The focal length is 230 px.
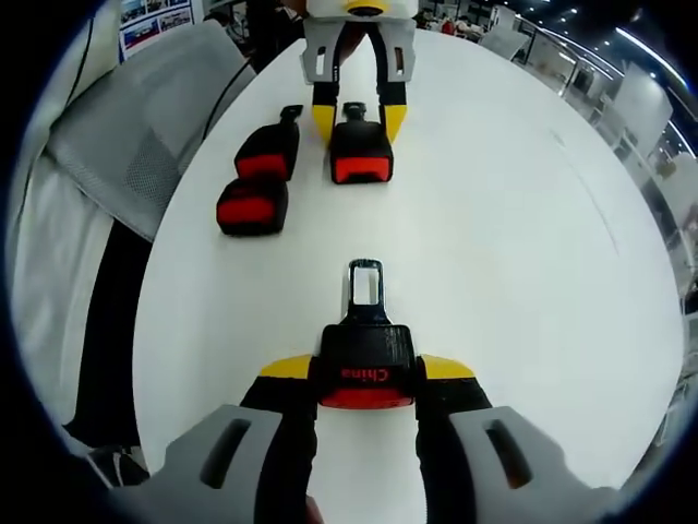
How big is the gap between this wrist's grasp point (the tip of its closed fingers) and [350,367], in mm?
21

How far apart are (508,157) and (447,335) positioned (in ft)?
0.86

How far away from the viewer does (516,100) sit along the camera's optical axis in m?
0.33

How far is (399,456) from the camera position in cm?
10.0

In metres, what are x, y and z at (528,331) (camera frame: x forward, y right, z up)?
(0.137, 0.136, -0.054)

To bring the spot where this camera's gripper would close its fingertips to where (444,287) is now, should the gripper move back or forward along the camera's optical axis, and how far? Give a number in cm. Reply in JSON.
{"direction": "forward", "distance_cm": 2.8}

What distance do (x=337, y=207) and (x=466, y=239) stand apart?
10.9 centimetres

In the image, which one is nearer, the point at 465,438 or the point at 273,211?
the point at 465,438

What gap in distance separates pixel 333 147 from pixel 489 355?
20.1 cm

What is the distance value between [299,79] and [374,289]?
424 millimetres

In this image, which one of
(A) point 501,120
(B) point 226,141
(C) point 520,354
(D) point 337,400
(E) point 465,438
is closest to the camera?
(E) point 465,438

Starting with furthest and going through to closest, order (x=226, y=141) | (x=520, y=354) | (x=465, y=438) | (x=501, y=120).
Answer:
(x=501, y=120) > (x=226, y=141) > (x=520, y=354) > (x=465, y=438)

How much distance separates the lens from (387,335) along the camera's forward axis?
0.396 feet

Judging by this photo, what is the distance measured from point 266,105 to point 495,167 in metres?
0.34

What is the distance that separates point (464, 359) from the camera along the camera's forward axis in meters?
0.13

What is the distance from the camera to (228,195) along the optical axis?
14.8cm

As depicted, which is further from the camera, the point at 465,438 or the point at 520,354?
the point at 520,354

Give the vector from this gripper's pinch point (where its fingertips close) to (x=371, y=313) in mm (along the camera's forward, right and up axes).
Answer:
(9, 6, 31)

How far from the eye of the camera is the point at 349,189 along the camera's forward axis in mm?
192

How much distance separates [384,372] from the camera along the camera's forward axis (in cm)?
10.7

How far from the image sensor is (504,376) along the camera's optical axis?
122 mm

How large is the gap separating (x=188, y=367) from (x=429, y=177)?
0.850 ft

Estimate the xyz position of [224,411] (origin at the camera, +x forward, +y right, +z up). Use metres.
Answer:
(0.056, -0.043, -0.049)

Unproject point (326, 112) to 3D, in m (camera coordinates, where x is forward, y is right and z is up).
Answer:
(0.177, -0.025, 0.135)

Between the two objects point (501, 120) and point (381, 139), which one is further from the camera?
point (501, 120)

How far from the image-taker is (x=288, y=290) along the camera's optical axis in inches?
5.82

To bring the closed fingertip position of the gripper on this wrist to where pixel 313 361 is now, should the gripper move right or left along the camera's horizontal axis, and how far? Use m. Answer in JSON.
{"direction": "left", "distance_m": 0.024}
